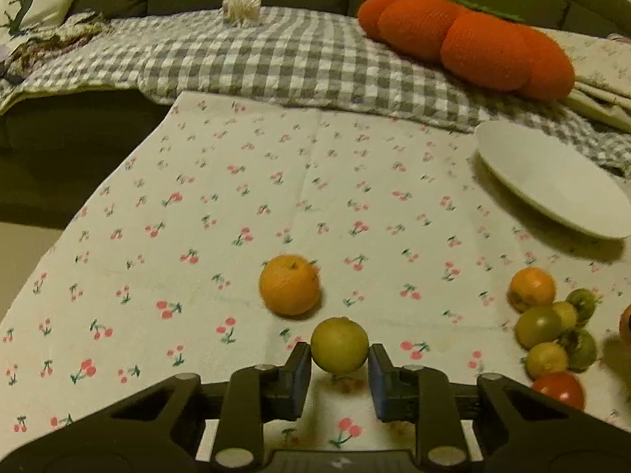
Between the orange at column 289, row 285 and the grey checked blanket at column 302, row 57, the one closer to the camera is the orange.
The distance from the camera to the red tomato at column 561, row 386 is 6 inches.
